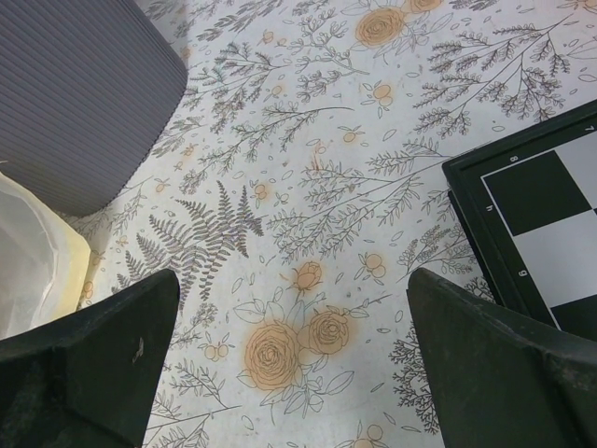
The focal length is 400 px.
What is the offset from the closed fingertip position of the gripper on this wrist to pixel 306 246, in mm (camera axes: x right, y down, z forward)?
(8, -4, 129)

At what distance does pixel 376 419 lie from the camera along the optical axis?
0.724 feet

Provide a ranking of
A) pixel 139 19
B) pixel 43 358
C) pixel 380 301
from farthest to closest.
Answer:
pixel 139 19, pixel 380 301, pixel 43 358

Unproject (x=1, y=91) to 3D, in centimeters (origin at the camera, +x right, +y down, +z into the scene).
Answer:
(-20.2, -9.0, 27.0)

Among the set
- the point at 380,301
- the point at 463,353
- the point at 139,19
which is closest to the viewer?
the point at 463,353

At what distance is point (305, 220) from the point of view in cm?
28.6

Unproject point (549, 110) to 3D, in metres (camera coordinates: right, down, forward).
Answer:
(0.152, -0.068, 0.243)

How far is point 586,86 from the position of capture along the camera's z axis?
240 millimetres

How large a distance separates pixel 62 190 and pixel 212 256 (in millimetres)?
155

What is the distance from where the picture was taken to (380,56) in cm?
31.3

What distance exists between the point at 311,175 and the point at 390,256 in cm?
8.7

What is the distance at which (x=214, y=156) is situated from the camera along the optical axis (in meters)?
0.348

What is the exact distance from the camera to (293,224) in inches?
11.39

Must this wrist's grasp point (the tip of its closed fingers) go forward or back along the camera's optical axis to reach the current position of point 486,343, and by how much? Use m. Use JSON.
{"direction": "back", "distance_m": 0.060}

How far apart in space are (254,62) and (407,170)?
190 millimetres

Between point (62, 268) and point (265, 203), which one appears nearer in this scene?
point (265, 203)

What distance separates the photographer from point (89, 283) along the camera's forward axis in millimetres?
354

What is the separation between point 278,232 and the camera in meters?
0.292

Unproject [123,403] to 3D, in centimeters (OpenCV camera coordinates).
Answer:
(-4.5, 4.6, 10.2)

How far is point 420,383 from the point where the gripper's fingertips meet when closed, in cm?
11.8

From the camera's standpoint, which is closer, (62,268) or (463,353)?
(463,353)

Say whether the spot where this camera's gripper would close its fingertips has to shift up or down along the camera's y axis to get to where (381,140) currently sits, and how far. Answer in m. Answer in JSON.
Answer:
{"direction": "up", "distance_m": 0.079}

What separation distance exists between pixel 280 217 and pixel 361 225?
0.063 m

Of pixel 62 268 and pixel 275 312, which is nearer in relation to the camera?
pixel 275 312

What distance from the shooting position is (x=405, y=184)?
265 mm

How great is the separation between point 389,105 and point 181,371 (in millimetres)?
242

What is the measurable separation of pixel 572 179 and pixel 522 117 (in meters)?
0.075
